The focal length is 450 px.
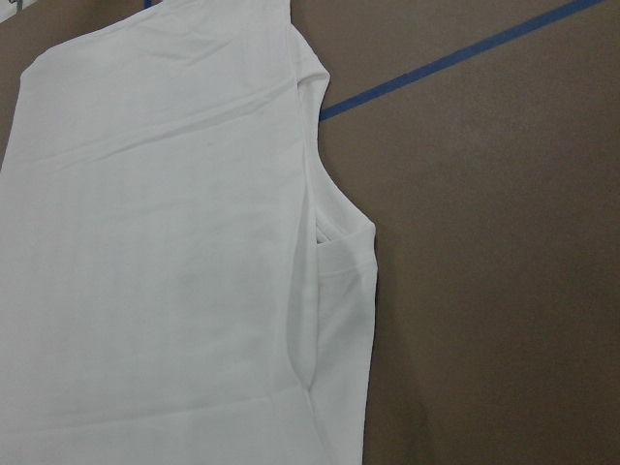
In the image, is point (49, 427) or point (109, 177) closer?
point (49, 427)

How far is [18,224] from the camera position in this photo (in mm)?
423

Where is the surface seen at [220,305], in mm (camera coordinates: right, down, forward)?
(-63, 51, 308)

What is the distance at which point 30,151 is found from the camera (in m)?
0.468

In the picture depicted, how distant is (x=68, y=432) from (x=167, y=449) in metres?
0.085

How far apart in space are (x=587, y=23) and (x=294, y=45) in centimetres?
22.0

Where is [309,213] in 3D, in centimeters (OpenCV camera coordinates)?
(-0.1, -1.2, 31.0)

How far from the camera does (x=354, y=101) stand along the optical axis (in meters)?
0.340

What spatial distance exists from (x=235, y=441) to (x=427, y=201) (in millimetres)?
188

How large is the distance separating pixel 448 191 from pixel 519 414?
0.132m

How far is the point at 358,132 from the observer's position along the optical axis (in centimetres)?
32.7

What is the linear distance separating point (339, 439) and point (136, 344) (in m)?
0.162

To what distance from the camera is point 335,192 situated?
312 mm

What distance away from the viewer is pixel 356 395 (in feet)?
0.834

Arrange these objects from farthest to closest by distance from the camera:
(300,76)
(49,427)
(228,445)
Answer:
(300,76) > (49,427) > (228,445)

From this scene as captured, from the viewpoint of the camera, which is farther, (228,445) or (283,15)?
(283,15)

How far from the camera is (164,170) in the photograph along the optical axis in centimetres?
38.2

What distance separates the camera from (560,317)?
0.766ft

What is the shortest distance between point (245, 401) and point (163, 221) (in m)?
0.160

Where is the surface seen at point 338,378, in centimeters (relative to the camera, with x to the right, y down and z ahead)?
(1.6, 8.6, 26.1)

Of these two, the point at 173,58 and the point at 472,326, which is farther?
the point at 173,58

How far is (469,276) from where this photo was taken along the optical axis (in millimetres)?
258

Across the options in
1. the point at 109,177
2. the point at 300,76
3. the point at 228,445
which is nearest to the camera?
the point at 228,445
